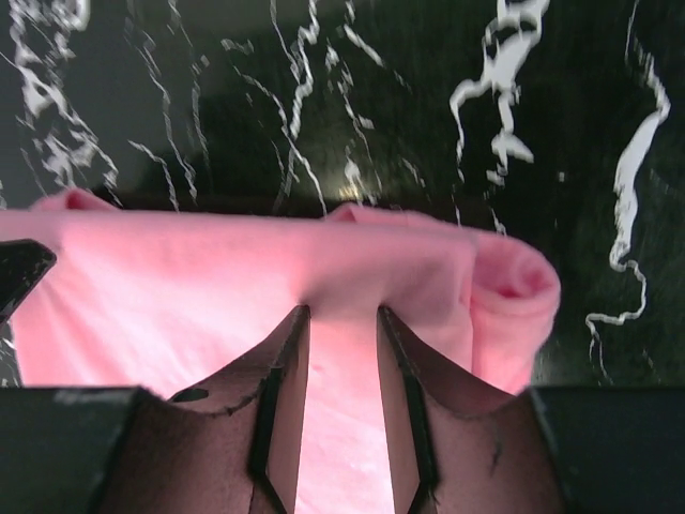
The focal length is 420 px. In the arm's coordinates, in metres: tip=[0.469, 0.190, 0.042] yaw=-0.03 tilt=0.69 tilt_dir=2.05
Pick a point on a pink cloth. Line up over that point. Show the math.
Pink cloth: pixel (153, 299)
Going straight down, the gripper lands at: (346, 311)
Offset right in the image ≈ -0.089 m
Offset up in the image ≈ -0.006 m (as if seen from straight overhead; perspective puts the point's pixel above the landing spot)
Image right, in the arm's axes = (cos(yaw), sin(yaw)) = (cos(-0.03), sin(-0.03)) = (1.000, -0.030)
Image up, in the arm's axes = (-sin(yaw), cos(yaw)) = (0.030, 1.000)
Move = offset right × image right + offset up × image up = -0.089 × (1.000, -0.030) + (-0.006) × (0.030, 1.000) = (-0.089, -0.003) m
Goal = tip + move = (0.469, 0.190) + (-0.089, -0.003) = (0.380, 0.187) m
Length of the move = √((-0.089)² + (-0.003)²) = 0.089 m
Already lined up (within 0.02 m)? 0.089 ≥ 0.02, so no
